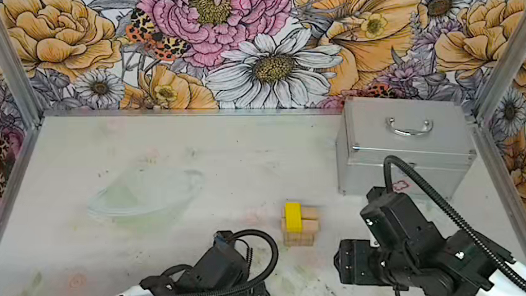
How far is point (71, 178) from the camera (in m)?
1.11
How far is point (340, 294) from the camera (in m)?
0.92
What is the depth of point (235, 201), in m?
1.07
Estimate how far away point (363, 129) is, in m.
0.98
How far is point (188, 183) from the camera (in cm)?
111.0
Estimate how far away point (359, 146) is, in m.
0.96
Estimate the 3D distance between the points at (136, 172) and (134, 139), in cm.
10.7
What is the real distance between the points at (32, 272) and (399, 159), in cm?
74.5
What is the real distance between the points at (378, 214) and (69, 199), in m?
0.72
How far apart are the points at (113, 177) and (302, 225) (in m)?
0.47
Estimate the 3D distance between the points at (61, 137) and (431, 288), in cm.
92.6
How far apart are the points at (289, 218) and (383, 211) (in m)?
0.37
